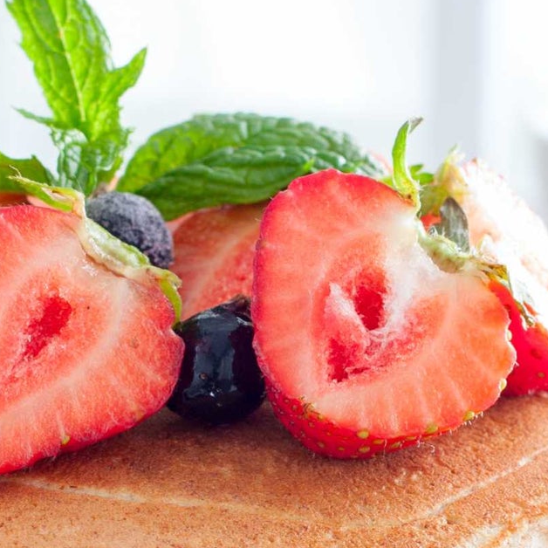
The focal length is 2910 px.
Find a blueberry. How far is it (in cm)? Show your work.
Location: (219, 366)
Edge pixels: (210, 426), (228, 301)
Size in pixels = sqrt((228 - 210)**2 + (426 - 301)**2) = 126 px
Physical size ~ 1.4 cm
Distance from the camera = focal length * physical size / size in pixels = 2910 * 1.4 / 126 = 32.3 cm
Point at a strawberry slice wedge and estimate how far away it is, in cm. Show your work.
Location: (371, 318)
Edge pixels: (291, 187), (438, 433)
Size in pixels = sqrt((438 - 291)**2 + (433 - 187)**2) = 287 px
Physical size ~ 3.2 cm
Distance from the camera = focal length * physical size / size in pixels = 2910 * 3.2 / 287 = 32.4 cm
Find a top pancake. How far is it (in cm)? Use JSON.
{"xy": [154, 517], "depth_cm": 31.8}
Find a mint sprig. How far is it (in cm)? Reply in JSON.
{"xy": [70, 65], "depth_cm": 35.2}
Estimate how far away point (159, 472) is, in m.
0.33
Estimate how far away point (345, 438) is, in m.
0.32
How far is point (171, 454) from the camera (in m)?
0.33
